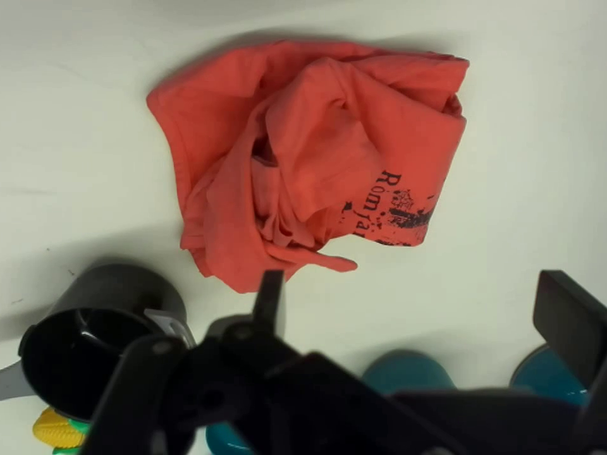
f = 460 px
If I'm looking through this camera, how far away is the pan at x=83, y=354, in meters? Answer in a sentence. The pan at x=83, y=354 sits 0.415 m from the camera.
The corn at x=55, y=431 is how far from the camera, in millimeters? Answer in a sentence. Relative to the camera, the corn at x=55, y=431 sits at a depth of 417 mm.
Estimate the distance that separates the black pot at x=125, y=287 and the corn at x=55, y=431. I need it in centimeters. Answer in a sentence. Measured point to point, the black pot at x=125, y=287 and the corn at x=55, y=431 are 16.3 cm apart.
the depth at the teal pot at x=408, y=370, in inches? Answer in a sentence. Looking through the camera, the teal pot at x=408, y=370 is about 18.7 in away.
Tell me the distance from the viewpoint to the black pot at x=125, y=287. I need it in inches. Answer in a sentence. Relative to the camera, the black pot at x=125, y=287 sits at a depth of 14.7 in.
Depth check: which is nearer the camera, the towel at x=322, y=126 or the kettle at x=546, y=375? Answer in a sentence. The towel at x=322, y=126 and the kettle at x=546, y=375 differ in depth, and the closer of them is the towel.
